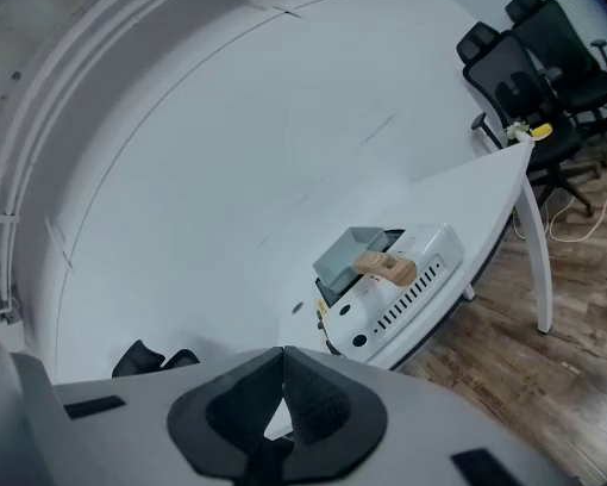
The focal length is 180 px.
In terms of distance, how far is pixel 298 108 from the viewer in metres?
0.79

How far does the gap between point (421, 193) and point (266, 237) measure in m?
0.67

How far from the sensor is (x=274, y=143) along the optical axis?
0.80 metres

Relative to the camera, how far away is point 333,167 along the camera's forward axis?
0.82 m

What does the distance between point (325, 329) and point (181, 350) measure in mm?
856

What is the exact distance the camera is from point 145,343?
2.523ft

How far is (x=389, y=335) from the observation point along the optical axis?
0.24 metres

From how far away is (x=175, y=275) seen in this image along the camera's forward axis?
78.2 cm

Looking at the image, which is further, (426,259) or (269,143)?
(269,143)

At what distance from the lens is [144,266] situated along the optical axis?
0.77 m

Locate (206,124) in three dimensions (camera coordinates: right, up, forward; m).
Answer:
(-0.481, 0.626, 0.767)

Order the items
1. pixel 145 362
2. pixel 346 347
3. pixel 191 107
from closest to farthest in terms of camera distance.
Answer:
1. pixel 346 347
2. pixel 145 362
3. pixel 191 107

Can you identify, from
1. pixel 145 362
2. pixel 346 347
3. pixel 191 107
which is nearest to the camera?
pixel 346 347

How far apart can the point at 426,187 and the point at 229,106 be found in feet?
3.25

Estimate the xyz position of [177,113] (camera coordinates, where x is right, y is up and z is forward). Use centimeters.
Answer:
(-66.9, 74.1, 74.9)

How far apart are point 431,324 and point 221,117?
1.12 m

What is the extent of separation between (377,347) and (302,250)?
61.2cm

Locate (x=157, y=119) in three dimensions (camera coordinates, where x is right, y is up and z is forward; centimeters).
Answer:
(-81.1, 74.1, 73.9)

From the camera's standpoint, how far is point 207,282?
2.619 feet

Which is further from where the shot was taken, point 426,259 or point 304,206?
point 304,206

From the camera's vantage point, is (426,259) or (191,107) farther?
(191,107)

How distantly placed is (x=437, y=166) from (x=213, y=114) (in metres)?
1.21

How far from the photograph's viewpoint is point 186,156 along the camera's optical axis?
2.516ft
